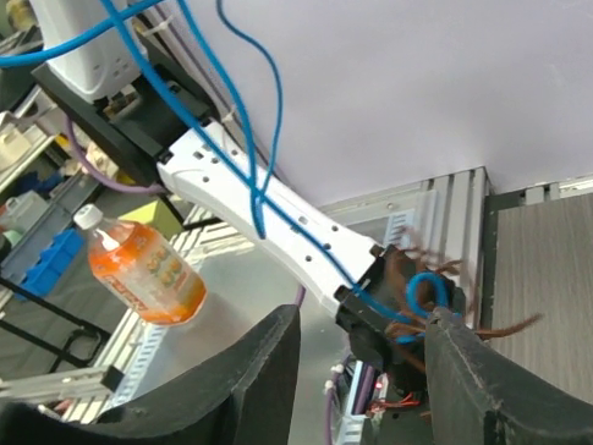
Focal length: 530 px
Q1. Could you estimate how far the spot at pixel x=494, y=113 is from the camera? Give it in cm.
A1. It's about 63.1 cm away.

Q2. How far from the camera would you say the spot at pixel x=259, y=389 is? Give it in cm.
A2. Roughly 9.3 cm from the viewpoint.

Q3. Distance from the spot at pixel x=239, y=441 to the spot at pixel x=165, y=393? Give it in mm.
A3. Somewhere around 15 mm.

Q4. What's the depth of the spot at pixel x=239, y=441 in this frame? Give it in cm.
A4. The spot at pixel x=239, y=441 sits about 8.0 cm away.

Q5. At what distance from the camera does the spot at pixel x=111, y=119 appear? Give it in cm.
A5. It's about 47.2 cm away.

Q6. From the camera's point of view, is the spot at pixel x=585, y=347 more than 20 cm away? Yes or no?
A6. yes

